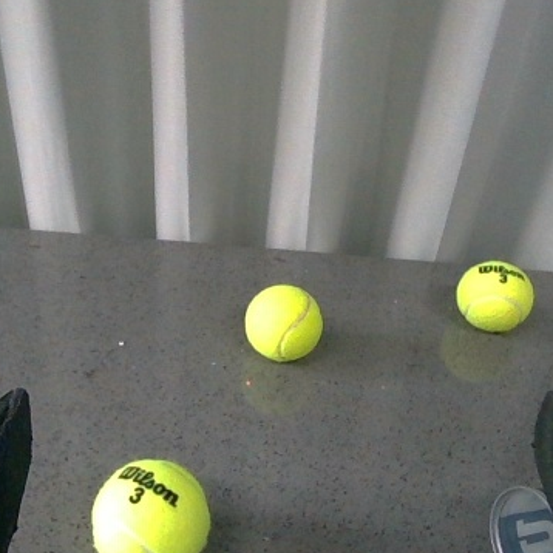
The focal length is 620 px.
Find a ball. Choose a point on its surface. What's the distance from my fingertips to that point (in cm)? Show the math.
Where the fingertips would meet: at (276, 417), depth ≈ 10.2 cm
Ball: at (152, 508), depth ≈ 33.3 cm
Ahead = object depth − fingertip depth = 33.3 − 10.2 = 23.1 cm
Right of the fingertips ≈ -4.7 cm
Down from the fingertips ≈ 9.8 cm
Straight-line distance = √(ahead² + right² + down²) = √(23.1² + (-4.7)² + 9.8²) = 25.5 cm
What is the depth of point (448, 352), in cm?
57.1
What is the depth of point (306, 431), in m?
0.47
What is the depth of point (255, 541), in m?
0.39
